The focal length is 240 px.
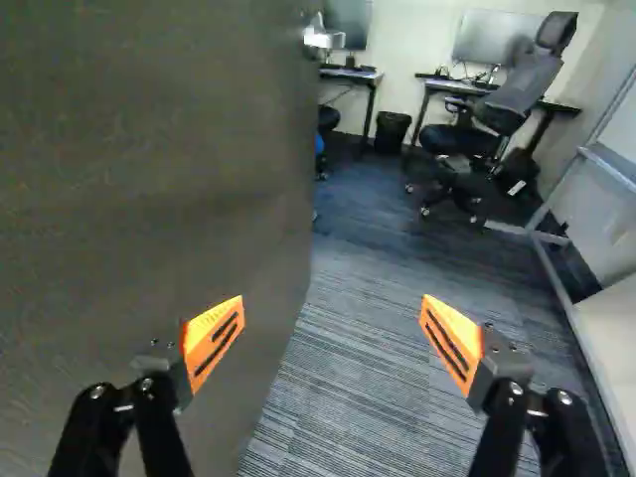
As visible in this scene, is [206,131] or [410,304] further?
[410,304]

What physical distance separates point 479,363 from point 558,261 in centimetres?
200.8

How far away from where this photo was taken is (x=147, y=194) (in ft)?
0.709

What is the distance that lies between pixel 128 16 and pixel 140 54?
2.3 cm

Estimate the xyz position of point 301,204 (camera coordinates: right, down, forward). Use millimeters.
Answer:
(-77, -130, 723)

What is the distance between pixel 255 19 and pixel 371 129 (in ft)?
9.278

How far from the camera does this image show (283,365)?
0.947 meters

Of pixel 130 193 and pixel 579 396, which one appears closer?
pixel 130 193

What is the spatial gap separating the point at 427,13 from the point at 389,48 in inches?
15.54

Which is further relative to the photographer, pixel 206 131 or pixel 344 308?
pixel 344 308

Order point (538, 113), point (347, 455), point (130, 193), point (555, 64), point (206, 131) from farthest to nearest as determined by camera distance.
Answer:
point (538, 113), point (555, 64), point (347, 455), point (206, 131), point (130, 193)

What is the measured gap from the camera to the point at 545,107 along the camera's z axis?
6.297 ft

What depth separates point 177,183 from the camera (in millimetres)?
247

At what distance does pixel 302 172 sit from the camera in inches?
26.12

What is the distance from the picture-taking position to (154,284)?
0.811 ft

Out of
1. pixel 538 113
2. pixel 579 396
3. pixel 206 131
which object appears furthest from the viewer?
pixel 538 113

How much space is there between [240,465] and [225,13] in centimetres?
104.7

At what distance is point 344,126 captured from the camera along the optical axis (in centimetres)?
292.9

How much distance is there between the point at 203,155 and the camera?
0.904 feet

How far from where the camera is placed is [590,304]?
112.0 centimetres

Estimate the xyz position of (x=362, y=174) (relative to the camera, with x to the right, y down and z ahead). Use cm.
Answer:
(33.9, -70.1, 229.2)

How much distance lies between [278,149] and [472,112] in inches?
74.88

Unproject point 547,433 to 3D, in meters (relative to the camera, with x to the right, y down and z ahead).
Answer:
(0.096, 0.081, 0.099)
